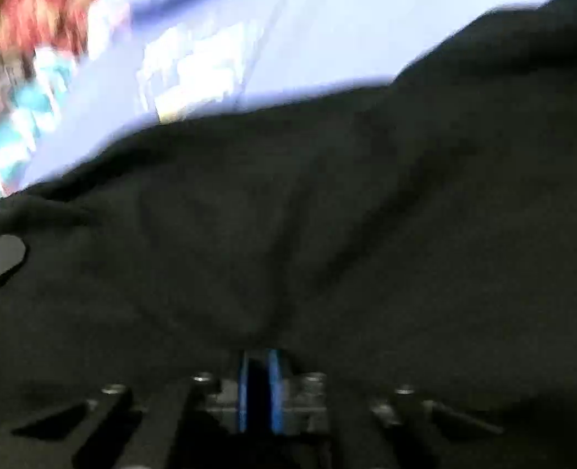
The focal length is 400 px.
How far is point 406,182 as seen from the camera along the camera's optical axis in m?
0.14

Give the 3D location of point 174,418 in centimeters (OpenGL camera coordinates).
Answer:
(-2.2, -3.6, -7.2)

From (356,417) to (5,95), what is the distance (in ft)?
2.34

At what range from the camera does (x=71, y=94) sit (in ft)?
1.93

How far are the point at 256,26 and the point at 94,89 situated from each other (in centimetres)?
31.8

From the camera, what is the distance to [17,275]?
14.6 cm

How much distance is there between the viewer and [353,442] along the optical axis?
0.07 m

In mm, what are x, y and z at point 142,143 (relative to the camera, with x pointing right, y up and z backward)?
(-64, 41, -171)

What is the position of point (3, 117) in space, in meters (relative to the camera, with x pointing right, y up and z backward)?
(-0.456, 0.199, -0.529)

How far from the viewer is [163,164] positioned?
0.560ft

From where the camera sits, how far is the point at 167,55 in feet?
1.29

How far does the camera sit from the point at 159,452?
60 millimetres

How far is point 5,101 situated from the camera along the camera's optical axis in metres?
0.53

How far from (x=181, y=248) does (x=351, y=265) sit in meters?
0.06

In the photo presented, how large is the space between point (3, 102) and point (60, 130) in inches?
6.25

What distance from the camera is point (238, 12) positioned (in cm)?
35.0
